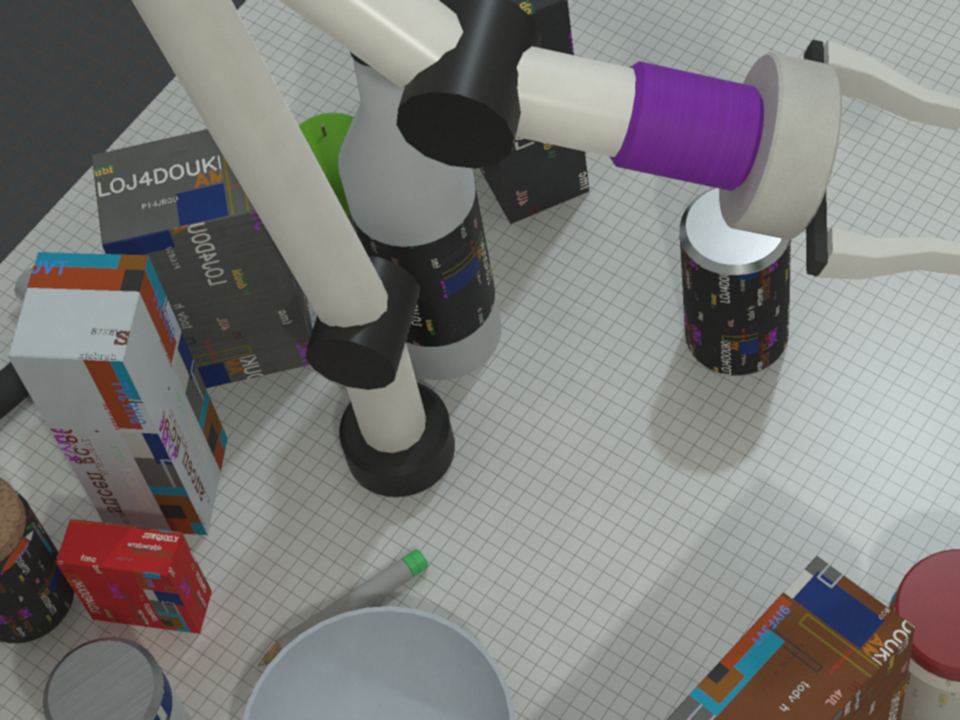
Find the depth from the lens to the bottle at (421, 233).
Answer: I'd estimate 1.20m.
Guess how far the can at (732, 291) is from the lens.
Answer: 1.22m or so.
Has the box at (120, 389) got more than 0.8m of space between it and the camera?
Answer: yes
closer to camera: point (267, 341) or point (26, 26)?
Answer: The nearer one is point (267, 341).
